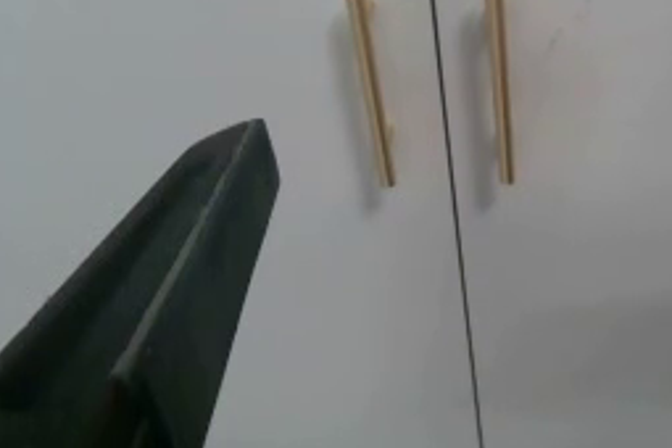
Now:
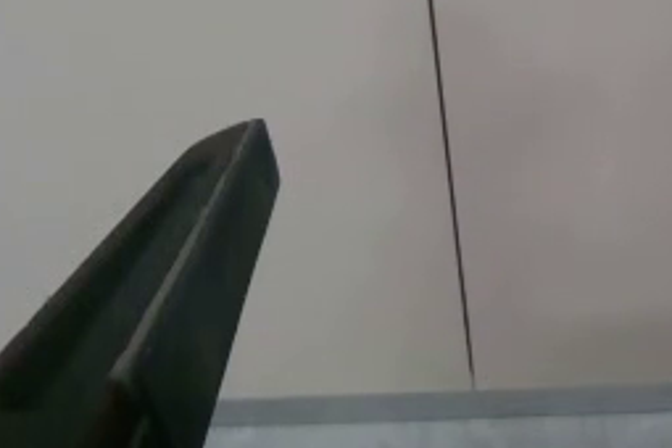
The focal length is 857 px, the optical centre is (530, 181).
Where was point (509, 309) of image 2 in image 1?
[519, 443]
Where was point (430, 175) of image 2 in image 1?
[454, 349]
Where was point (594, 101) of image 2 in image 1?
[592, 296]
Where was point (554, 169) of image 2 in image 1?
[558, 344]
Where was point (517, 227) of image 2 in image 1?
[527, 385]
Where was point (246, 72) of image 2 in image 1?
[303, 280]
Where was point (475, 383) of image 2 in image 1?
out of view
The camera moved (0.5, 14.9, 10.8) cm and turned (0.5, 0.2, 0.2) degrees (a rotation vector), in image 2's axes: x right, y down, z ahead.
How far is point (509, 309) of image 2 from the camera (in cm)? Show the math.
In image 1: (519, 443)
Lens distortion: small
Without the rotation = (519, 443) rotated by (-0.5, -0.2, -0.2) degrees = (517, 451)
Shift in y = 451 - 309 = 142 px
Pixels from centre = 451 - 181 = 270 px
Depth = (focal length * move down - pixels from centre * move ahead) / shift = (857 * 14.9 - 270 * 10.8) / 142 = (12769.3 - 2916) / 142 = 9853.3 / 142 = 69.4 cm
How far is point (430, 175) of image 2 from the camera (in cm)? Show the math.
In image 1: (454, 349)
Lens distortion: small
Without the rotation = (454, 349) rotated by (-0.5, -0.2, -0.2) degrees = (451, 357)
Shift in y = 357 - 175 = 182 px
Pixels from centre = 357 - 181 = 176 px
Depth = (focal length * move down - pixels from centre * move ahead) / shift = (857 * 14.9 - 176 * 10.8) / 182 = (12769.3 - 1900.8) / 182 = 10868.5 / 182 = 59.7 cm
